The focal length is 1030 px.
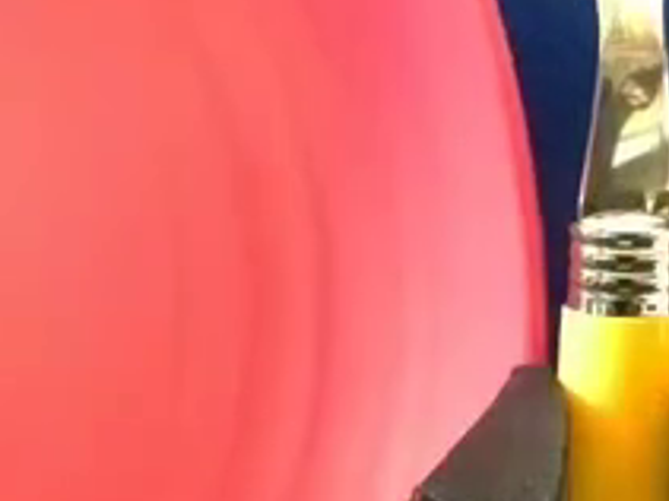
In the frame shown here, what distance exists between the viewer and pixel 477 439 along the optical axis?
0.084m

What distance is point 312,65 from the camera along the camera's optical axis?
132mm

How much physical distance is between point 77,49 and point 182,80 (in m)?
0.016

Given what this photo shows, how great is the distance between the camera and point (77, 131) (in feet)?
0.494

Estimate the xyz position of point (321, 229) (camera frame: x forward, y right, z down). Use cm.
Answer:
(13.8, -0.1, -0.3)

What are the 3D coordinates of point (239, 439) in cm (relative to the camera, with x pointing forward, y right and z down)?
(15.1, -1.3, 2.7)

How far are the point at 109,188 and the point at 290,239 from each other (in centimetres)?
2.8

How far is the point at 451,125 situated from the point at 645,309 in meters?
0.034

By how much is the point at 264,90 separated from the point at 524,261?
4.6cm

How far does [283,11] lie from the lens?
132 mm

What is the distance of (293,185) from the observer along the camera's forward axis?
140 millimetres

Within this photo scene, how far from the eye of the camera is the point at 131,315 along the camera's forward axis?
15.4cm

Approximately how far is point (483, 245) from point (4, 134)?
0.074 metres

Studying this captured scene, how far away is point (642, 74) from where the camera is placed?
0.317ft

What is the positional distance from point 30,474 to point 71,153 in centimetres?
4.8

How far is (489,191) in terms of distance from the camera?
11.3 cm

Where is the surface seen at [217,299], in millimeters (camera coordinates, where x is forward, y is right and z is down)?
(149, -16, 7)

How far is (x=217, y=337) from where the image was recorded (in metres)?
0.150
